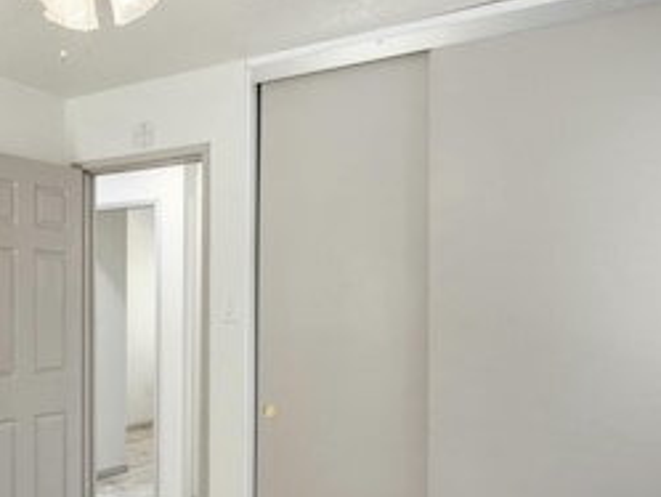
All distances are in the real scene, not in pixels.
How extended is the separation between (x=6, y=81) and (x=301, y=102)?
140 centimetres

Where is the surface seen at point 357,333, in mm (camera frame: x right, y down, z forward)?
(82, 355, 3099)

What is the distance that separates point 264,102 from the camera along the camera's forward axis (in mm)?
3343

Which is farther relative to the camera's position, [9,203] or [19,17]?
[9,203]

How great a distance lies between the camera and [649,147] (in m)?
2.69

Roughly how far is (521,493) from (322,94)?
1.72 metres

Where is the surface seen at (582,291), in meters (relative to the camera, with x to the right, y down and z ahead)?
(0.80, 0.16, 2.73)

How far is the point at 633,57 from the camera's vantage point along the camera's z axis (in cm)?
274

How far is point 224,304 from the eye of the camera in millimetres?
3307

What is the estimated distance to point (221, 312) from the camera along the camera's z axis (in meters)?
3.31

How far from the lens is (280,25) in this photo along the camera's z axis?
9.85ft

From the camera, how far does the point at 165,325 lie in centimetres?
469

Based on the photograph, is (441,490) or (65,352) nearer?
(441,490)

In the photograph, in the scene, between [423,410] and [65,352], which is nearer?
[423,410]

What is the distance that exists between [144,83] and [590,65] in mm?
1901

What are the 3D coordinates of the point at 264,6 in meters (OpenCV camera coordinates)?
(-0.27, -0.87, 2.81)

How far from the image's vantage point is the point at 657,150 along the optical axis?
2.68 meters

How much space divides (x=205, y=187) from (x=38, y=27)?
0.98 meters

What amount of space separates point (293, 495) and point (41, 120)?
85.8 inches

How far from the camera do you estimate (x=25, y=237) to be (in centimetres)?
328

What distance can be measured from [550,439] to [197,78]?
2102mm
